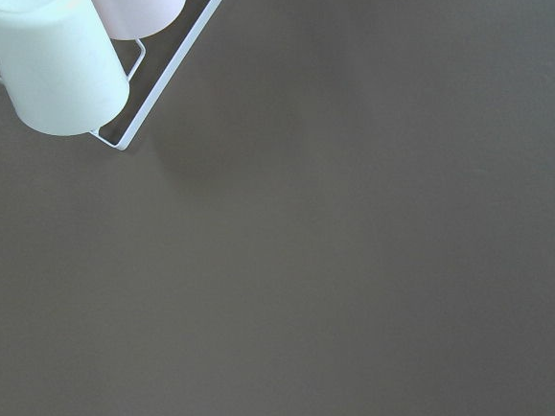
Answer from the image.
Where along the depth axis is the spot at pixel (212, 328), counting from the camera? 38.1cm.
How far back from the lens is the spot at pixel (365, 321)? 36.8cm.
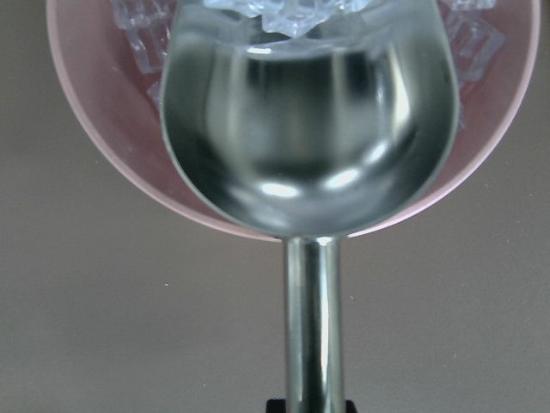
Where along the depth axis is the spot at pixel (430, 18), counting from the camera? 15.4cm.
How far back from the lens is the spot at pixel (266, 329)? 24.7cm.
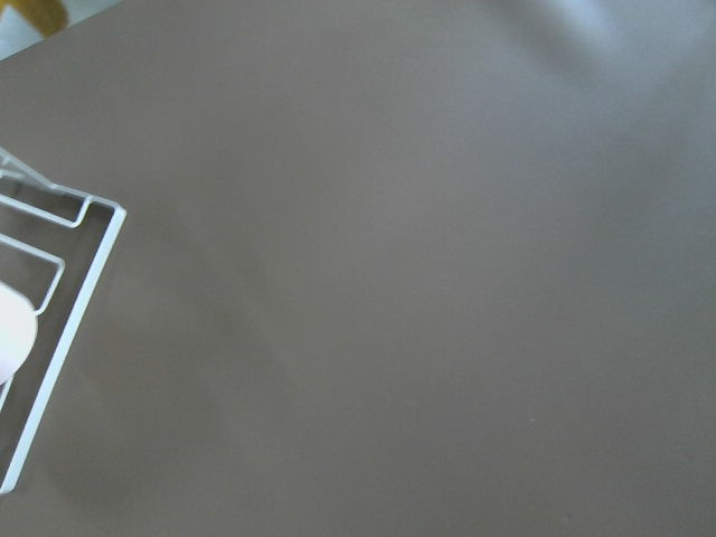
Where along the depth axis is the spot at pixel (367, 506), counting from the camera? 34.4cm.
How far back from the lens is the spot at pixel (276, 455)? 34.7cm.
